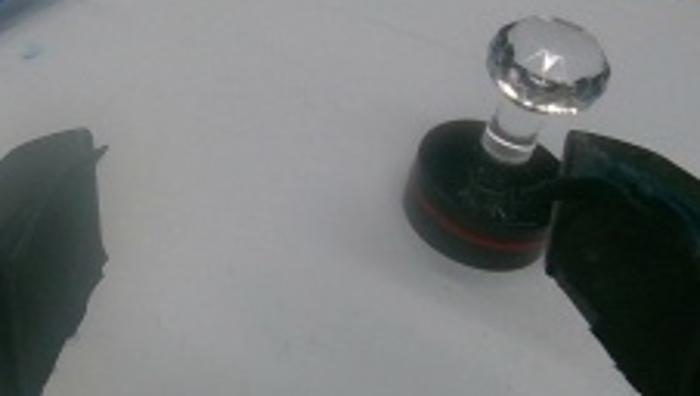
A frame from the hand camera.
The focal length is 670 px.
Question: How far is the stamp @ (506, 162) from me, looking through this camera (m)? Just the number.
Answer: 0.222

Question: How far is the surface at (481, 180) from me, looking through this camera (m)? Just the number.
Answer: 0.222

Question: How far is the surface at (13, 190) from me, looking through this camera (m)? Just the number.
Answer: 0.075

Question: How far is the surface at (376, 382) from me, looking through this camera (m)? Just the number.
Answer: 0.193

Question: How far is the surface at (525, 221) from me, looking through this camera (m)? Just the number.
Answer: 0.220

Question: How far is the surface at (295, 44) from me, looking through this camera (m)? Just the number.
Answer: 0.304

Question: Estimate how far from the lens the surface at (218, 44) is. In m, please. Just the number.
Answer: 0.292

Question: In this picture, how far from the camera is the surface at (617, 106) (m)? Just the number.
Answer: 0.319

